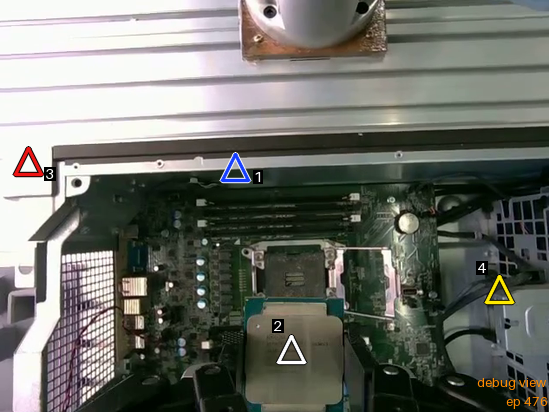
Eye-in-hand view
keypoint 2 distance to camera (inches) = 5.8
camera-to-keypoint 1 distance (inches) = 7.8
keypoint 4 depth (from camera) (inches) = 10.5
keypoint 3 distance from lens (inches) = 7.9
